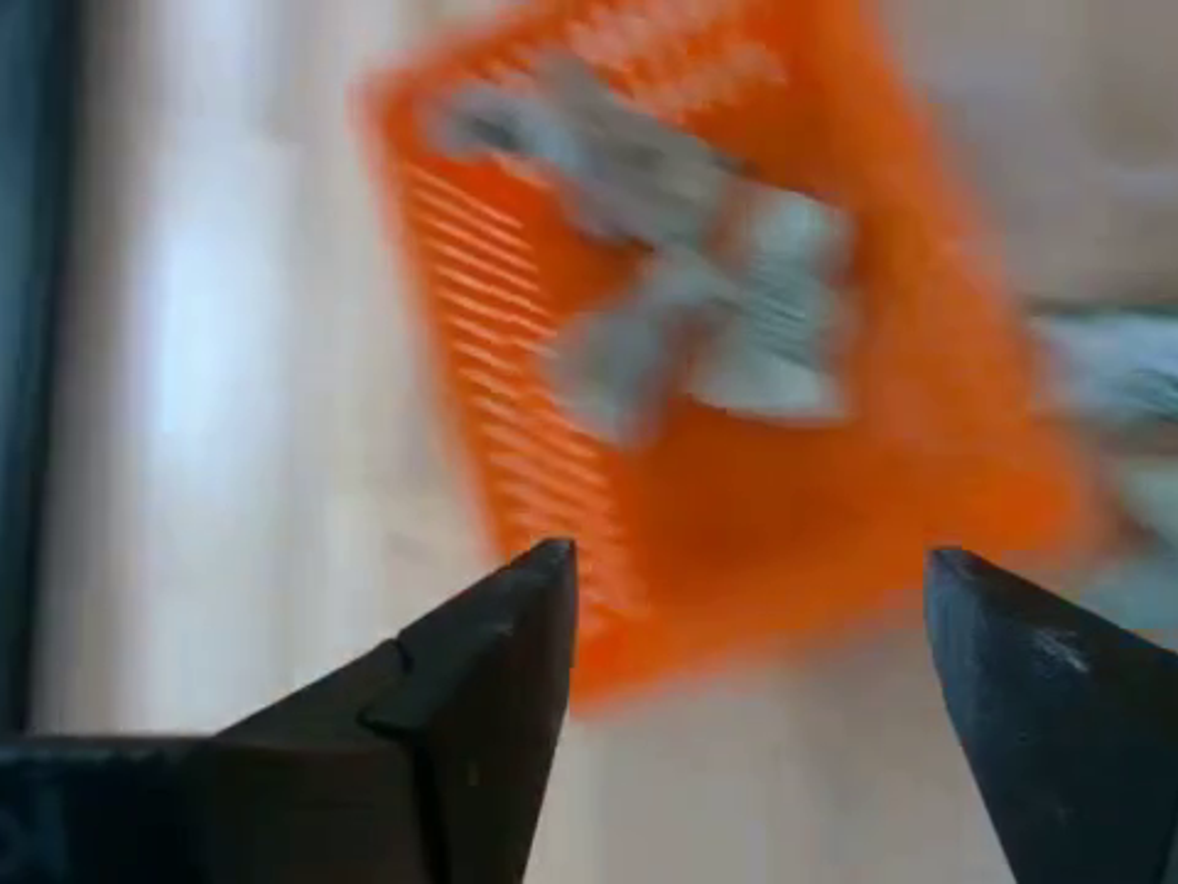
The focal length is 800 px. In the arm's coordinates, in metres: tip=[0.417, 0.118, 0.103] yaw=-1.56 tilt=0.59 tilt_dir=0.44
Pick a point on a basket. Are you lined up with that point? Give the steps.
Basket: at (754, 529)
Going straight down, the gripper lands at: (820, 590)
Error right in the image ≈ -0.021 m
Error up in the image ≈ 0.015 m
Image right, in the arm's axes = (cos(yaw), sin(yaw)) = (cos(-1.56), sin(-1.56)) = (0.011, -1.000)
Image up, in the arm's axes = (-sin(yaw), cos(yaw)) = (1.000, 0.011)
Move = error right × image right + error up × image up = -0.021 × (0.011, -1.000) + 0.015 × (1.000, 0.011) = (0.015, 0.021) m
New position = tip + move = (0.417, 0.118) + (0.015, 0.021) = (0.432, 0.139) m
Length of the move = √(0.015² + 0.021²) = 0.026 m
Lined up (within 0.02 m)? 0.026 ≥ 0.02, so no
